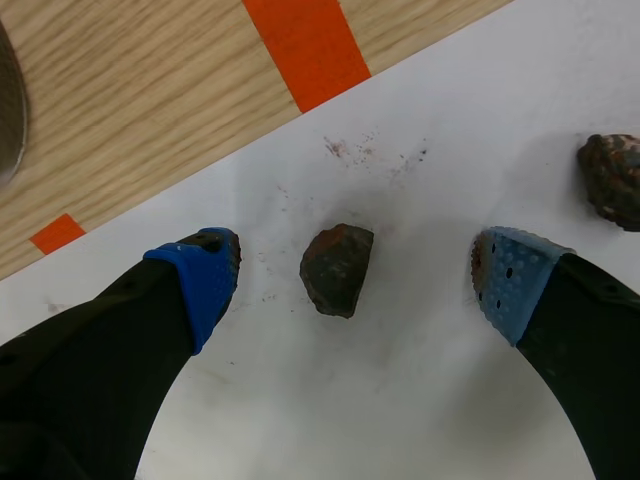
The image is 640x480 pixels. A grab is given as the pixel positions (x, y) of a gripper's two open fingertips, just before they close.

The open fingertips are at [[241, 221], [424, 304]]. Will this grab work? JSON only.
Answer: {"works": true}

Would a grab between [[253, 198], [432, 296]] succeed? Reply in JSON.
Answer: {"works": true}

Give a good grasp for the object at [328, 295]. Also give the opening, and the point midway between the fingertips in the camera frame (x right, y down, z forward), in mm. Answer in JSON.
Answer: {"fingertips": [[267, 245], [399, 279]], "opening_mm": 41, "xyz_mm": [3, 5, 118]}

